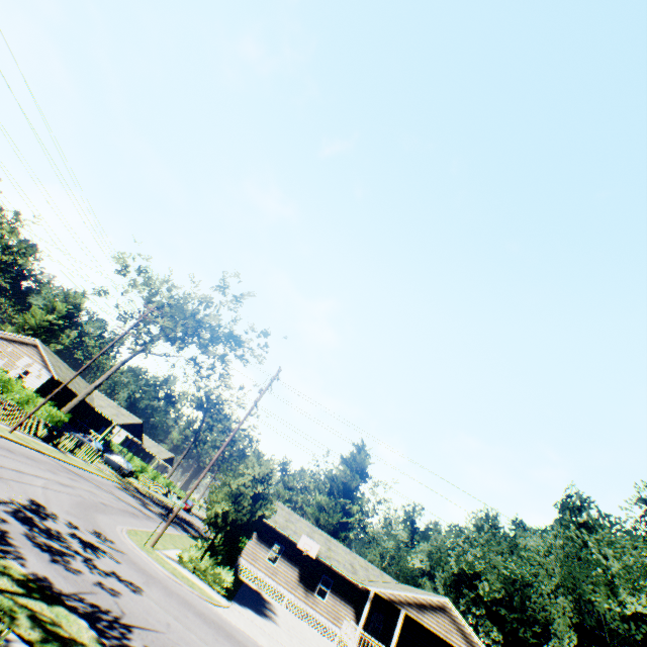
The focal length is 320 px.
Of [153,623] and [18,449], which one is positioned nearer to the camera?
[153,623]

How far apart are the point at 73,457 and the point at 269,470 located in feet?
65.5

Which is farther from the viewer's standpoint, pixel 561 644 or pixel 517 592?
pixel 517 592

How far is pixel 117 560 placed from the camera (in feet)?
39.0

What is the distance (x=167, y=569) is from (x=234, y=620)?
371 centimetres

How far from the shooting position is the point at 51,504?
41.7 feet

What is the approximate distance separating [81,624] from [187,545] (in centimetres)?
2077

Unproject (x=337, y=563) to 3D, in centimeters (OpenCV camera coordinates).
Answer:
(120, 2120, 2856)

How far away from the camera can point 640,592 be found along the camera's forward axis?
65.9 ft

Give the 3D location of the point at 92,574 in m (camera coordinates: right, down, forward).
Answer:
(-6.75, 7.34, 9.45)

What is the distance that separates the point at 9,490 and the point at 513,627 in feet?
184

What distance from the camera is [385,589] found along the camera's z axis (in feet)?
78.7

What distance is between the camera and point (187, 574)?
633 inches

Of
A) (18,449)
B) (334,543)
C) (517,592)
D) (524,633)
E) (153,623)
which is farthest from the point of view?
(517,592)

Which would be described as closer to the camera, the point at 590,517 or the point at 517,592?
the point at 590,517

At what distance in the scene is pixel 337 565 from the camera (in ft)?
92.4

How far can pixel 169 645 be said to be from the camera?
8500mm

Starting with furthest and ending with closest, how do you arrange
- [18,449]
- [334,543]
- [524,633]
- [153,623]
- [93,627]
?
1. [524,633]
2. [334,543]
3. [18,449]
4. [153,623]
5. [93,627]

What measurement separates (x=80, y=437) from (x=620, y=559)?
54173mm

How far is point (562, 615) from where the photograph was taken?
24.7 meters

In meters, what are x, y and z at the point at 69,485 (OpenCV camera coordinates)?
(-13.89, 8.86, 17.67)

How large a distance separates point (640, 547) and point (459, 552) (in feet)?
88.2

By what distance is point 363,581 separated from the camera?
26719mm
